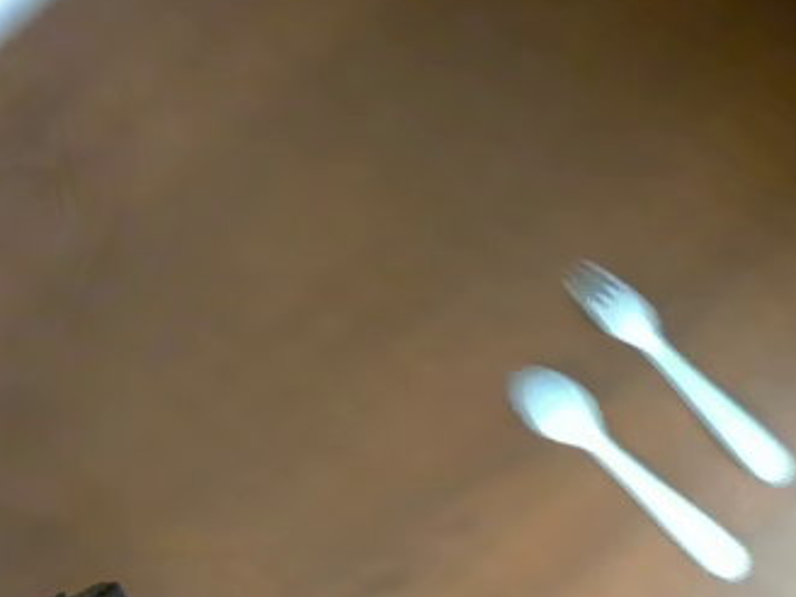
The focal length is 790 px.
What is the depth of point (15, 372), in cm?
46.3
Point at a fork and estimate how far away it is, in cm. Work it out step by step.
Pixel: (615, 306)
Edges: (577, 268), (790, 480)
Span in the image = sqrt((790 - 577)^2 + (480 - 268)^2) = 301 px
Actual span ≈ 16.6 cm
Depth = focal length * actual span / span in the image = 790 * 16.6 / 301 = 43.6 cm
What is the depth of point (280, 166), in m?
0.466
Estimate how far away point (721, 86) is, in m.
0.457
